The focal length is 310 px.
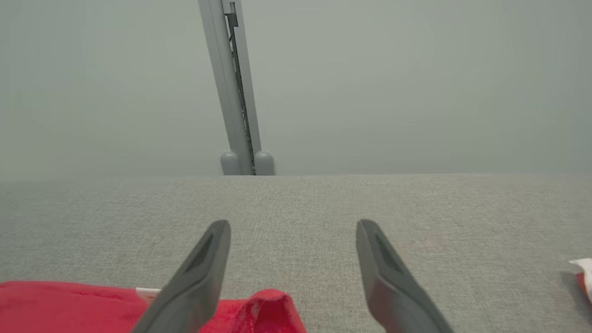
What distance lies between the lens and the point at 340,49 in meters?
0.554

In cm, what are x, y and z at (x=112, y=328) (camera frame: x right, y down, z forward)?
(-10.1, 8.8, 15.8)

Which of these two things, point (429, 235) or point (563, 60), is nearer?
point (429, 235)

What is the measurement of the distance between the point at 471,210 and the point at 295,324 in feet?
0.605

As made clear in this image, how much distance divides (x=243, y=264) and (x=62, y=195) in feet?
0.775

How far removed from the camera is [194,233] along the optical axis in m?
0.238

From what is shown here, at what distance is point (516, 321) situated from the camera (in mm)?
159

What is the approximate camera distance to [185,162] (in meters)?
0.700

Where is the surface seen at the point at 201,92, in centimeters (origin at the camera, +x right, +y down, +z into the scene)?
(-18.5, -14.2, 61.7)

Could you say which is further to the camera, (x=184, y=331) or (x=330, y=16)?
(x=330, y=16)

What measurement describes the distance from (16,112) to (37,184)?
18.62 inches

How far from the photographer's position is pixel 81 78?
624 millimetres

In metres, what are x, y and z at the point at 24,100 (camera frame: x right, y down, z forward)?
(-0.584, -0.142, 0.658)

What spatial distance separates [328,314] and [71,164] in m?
0.798

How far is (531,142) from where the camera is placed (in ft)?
1.962

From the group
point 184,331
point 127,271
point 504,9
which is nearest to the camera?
point 184,331

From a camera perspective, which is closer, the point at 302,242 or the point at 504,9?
the point at 302,242

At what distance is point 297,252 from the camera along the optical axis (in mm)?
212

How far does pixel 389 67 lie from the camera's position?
1.841ft

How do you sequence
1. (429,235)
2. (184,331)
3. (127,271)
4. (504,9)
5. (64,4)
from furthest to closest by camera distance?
(64,4) > (504,9) > (429,235) > (127,271) > (184,331)

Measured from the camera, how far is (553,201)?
0.265 meters

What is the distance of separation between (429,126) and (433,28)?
0.547ft

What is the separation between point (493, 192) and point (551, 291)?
12.1 cm
